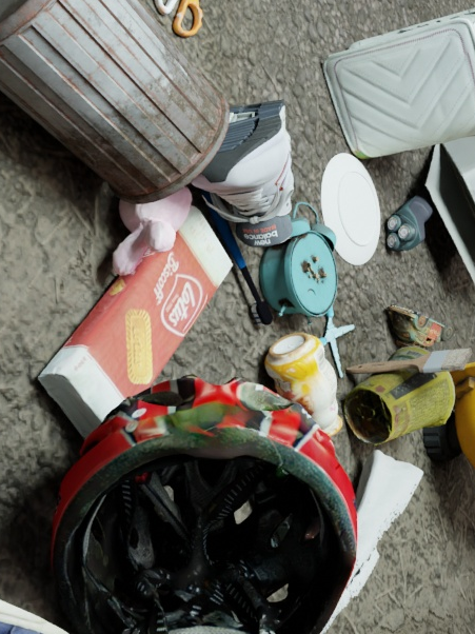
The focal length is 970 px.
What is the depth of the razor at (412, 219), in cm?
125.4
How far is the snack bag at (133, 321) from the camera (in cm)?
81.2
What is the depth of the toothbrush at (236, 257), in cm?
94.1
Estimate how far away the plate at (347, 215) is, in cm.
115.3
